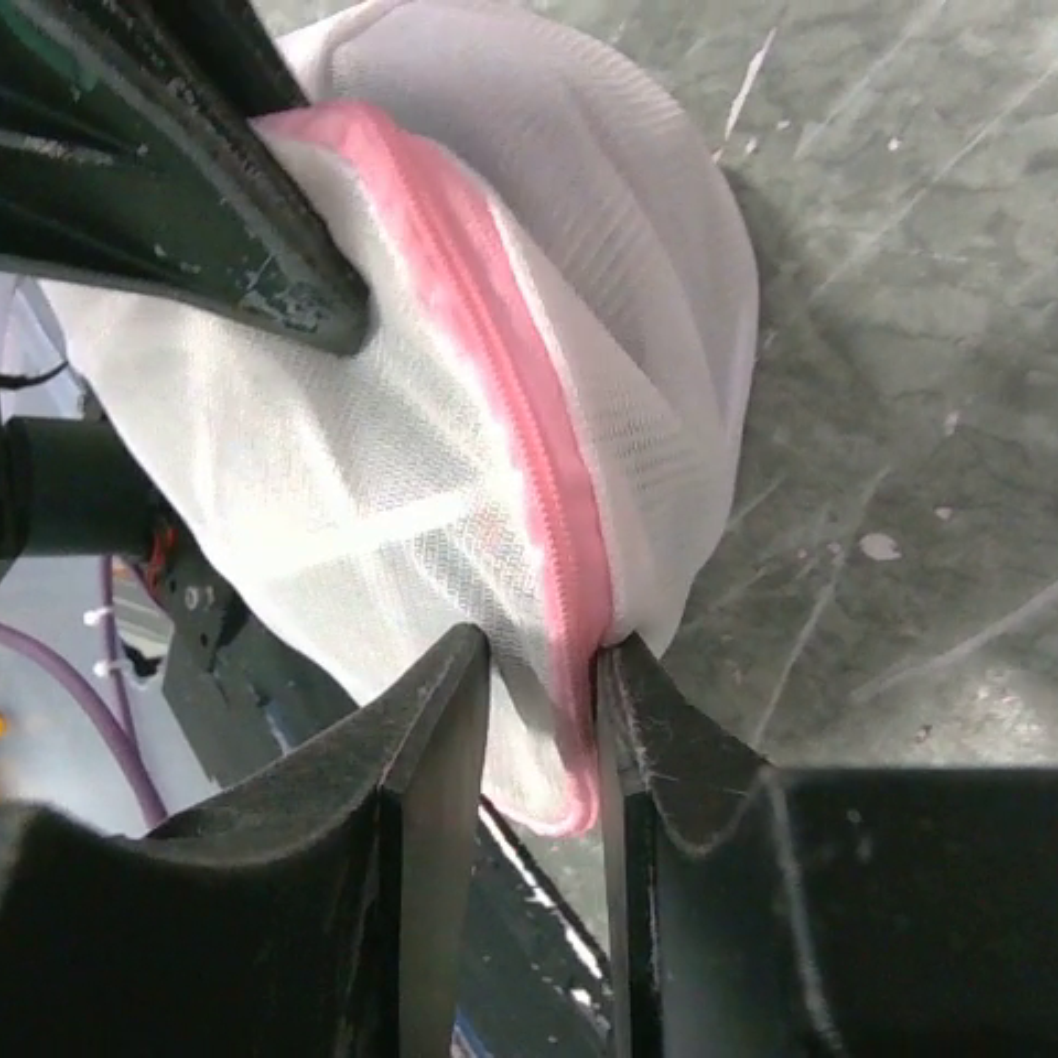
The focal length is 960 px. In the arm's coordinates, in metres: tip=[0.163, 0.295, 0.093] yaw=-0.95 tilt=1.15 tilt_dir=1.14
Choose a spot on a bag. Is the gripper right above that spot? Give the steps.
Bag: at (474, 474)
Spot straight below the gripper: (832, 625)
Gap right in the picture ≈ 0.006 m (measured parallel to the ground, though from here the point appears left of the landing spot)
Gap up in the picture ≈ 0.025 m
Picture right, in the arm's axes = (cos(yaw), sin(yaw)) = (cos(-0.95), sin(-0.95)) = (0.582, -0.813)
Picture up, in the arm's axes = (-sin(yaw), cos(yaw)) = (0.813, 0.582)
Move = gap right * picture right + gap up * picture up = 0.006 * (0.582, -0.813) + 0.025 * (0.813, 0.582) = (0.024, 0.010) m
Goal = tip + move = (0.163, 0.295) + (0.024, 0.010) = (0.187, 0.305) m
Length of the move = sqrt(0.024^2 + 0.010^2) = 0.026 m
Lined up (within 0.02 m)? 0.026 >= 0.02, so no
